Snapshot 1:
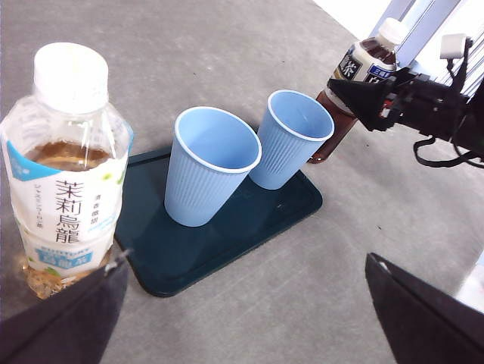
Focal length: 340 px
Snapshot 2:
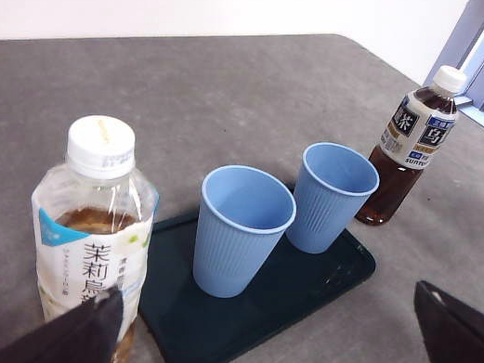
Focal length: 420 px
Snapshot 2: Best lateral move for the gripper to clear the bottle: left.
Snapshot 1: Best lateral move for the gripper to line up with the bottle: left.
